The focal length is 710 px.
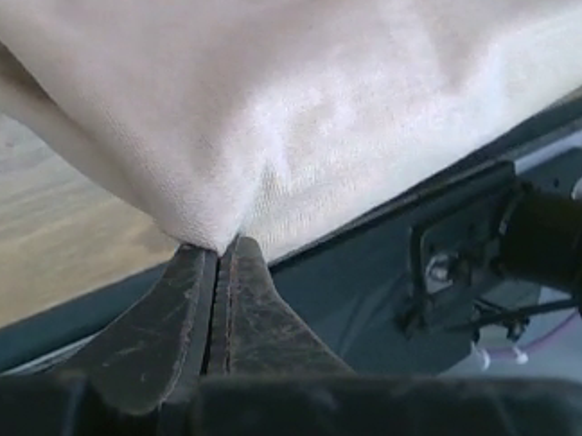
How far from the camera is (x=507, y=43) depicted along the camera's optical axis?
7.60 inches

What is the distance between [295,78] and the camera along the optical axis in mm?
174

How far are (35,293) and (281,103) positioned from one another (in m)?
0.164

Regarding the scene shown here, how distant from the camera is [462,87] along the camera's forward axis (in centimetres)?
18.8

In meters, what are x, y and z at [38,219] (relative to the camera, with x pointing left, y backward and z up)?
(0.101, -0.276, -0.001)

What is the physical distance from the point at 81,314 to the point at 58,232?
40mm

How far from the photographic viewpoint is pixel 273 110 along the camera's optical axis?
0.544 feet

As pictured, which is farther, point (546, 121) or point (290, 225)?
point (546, 121)

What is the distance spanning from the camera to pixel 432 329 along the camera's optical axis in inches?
18.26

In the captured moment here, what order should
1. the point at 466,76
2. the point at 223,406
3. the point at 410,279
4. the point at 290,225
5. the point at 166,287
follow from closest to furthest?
the point at 223,406
the point at 166,287
the point at 290,225
the point at 466,76
the point at 410,279

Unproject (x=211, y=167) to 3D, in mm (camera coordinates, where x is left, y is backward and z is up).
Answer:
(17, -149, 11)

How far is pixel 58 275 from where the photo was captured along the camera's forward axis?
28.8cm

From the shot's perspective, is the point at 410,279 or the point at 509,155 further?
the point at 509,155

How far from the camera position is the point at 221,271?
121 millimetres

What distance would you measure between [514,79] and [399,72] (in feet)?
0.114

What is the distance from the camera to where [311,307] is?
0.393 meters

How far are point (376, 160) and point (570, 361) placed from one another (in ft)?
1.643

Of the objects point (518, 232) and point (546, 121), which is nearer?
point (518, 232)

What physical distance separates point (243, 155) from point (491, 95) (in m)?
0.078

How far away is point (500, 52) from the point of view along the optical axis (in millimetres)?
192

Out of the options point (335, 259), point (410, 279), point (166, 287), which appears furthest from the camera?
point (410, 279)

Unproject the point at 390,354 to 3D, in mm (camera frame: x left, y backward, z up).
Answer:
(-62, -449, -85)

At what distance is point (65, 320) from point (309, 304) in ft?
0.468
